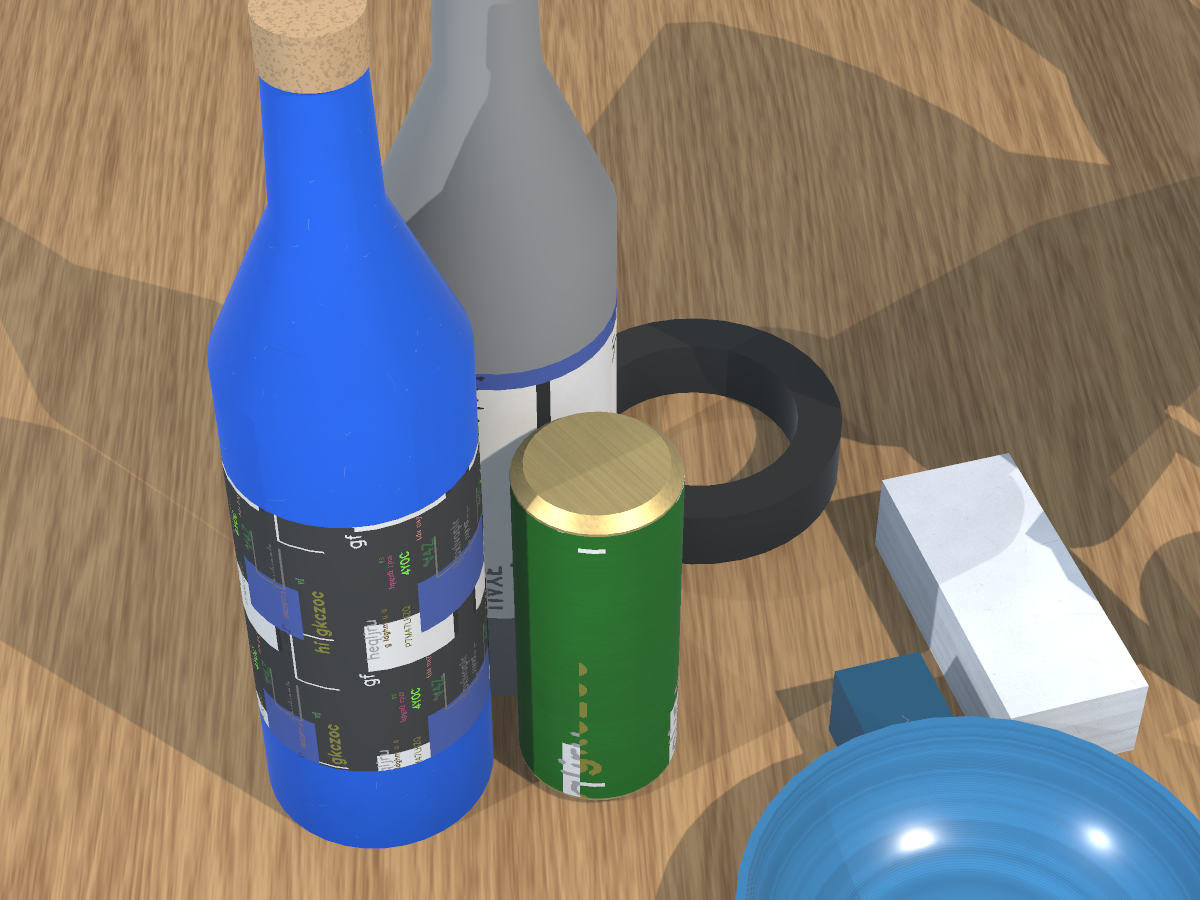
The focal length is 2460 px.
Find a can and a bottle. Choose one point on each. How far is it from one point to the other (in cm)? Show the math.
Can: pixel (597, 602), depth ≈ 74.7 cm
Bottle: pixel (351, 463), depth ≈ 68.3 cm
Offset across the image ≈ 8.0 cm
Depth offset = 74.7 - 68.3 = 6.4 cm
Straight-line distance = sqrt(offset across the image^2 + depth offset^2) = sqrt(8.0^2 + 6.4^2) = 10.2 cm
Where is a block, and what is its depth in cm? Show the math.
Location: (1007, 603)
Edge pixels: (935, 658), (1079, 572)
Size in pixels = sqrt((1079 - 935)^2 + (658 - 572)^2) = 168 px
Real size ≈ 5.8 cm
Distance = focal length * real size / size in pixels = 2460 * 5.8 / 168 = 84.9 cm
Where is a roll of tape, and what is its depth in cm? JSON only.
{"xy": [763, 386], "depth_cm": 94.5}
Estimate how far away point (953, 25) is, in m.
1.14
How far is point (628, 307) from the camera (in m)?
1.00
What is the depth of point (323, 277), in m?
0.66
